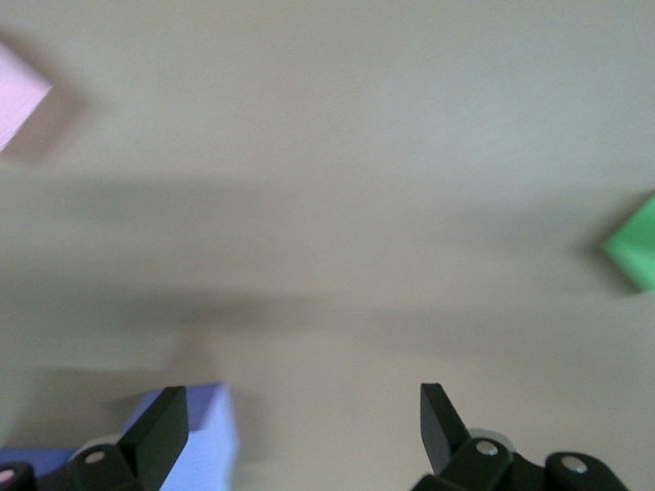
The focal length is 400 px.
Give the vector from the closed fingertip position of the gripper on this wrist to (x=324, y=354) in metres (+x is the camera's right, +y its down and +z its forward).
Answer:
(0.007, 0.026, 0.151)

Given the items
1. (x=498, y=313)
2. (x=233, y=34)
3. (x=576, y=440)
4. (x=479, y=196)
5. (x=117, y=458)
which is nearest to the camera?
(x=117, y=458)

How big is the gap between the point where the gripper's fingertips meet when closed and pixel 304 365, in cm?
15.6

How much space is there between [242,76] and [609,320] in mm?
343

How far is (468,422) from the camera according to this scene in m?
0.336

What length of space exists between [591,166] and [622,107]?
0.045 metres

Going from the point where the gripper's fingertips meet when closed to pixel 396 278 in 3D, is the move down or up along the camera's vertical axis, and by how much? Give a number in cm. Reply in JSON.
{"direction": "up", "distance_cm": 3.5}

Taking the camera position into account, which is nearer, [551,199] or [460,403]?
[551,199]

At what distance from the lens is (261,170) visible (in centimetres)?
28.2

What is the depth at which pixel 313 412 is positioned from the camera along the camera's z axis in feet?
1.070

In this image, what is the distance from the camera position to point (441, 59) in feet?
0.896

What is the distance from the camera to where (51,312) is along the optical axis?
11.68 inches

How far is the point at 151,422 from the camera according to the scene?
121 millimetres

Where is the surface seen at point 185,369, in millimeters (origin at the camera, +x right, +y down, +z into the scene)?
(-113, 96, 309)

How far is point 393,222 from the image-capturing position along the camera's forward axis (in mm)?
296

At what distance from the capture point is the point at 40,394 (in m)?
0.311

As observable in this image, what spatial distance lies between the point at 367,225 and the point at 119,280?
0.620 ft

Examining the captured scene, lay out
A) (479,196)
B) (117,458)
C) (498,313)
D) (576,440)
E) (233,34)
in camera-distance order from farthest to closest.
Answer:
(576,440)
(498,313)
(479,196)
(233,34)
(117,458)

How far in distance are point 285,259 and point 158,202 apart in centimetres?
9.9

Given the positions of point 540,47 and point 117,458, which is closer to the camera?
point 117,458

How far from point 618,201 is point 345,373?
0.824 feet

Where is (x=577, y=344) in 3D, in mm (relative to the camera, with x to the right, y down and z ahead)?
(205, 80, 325)

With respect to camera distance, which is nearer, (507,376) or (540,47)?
(540,47)

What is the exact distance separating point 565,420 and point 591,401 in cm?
2.7

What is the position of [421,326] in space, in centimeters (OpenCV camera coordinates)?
(7.3, 6.3, 31.5)

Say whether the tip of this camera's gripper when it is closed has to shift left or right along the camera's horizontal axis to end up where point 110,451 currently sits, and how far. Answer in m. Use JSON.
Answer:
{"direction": "left", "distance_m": 0.049}

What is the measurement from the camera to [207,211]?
28.5 centimetres
